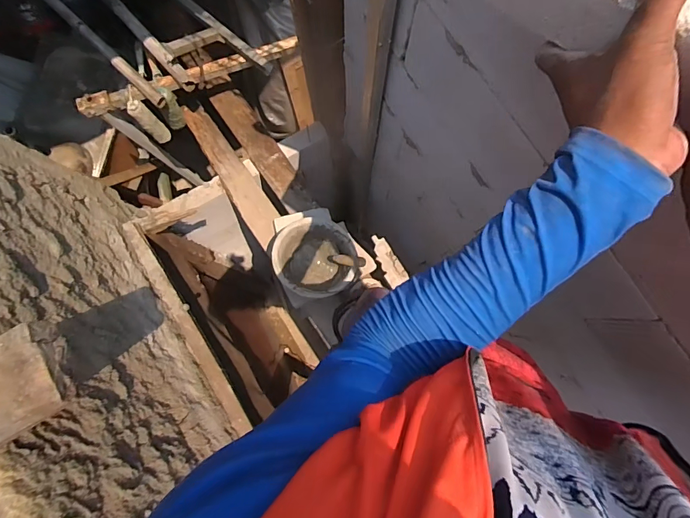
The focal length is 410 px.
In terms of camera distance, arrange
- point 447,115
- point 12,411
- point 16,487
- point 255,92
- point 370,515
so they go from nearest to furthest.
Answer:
point 370,515, point 12,411, point 16,487, point 447,115, point 255,92

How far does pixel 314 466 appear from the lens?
0.20 m

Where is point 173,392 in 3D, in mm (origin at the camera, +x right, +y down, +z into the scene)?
(-430, 334, 1010)

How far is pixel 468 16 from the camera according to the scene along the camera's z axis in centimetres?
60.4

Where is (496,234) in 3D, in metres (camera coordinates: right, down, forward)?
(0.112, -0.018, 0.318)

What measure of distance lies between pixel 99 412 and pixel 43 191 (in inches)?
22.10

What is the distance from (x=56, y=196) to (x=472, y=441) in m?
1.12

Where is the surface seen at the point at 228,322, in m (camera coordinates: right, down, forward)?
(-0.649, 0.350, 2.248)

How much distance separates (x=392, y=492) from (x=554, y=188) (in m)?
0.22

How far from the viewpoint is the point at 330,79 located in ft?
4.35

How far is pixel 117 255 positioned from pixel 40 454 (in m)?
0.64

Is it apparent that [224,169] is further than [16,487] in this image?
Yes

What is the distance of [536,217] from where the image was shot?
299 millimetres

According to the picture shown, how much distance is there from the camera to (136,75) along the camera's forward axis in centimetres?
136.2

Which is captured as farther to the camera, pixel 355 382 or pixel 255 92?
pixel 255 92

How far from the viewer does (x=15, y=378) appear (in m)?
0.48

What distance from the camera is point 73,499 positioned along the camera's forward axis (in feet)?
1.92

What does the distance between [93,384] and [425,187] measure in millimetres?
937

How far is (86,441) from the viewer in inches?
25.91

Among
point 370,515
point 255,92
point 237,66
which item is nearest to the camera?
point 370,515

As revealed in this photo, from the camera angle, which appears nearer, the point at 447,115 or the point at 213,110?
the point at 447,115

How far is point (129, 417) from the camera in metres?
0.80

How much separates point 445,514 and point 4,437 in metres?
0.55
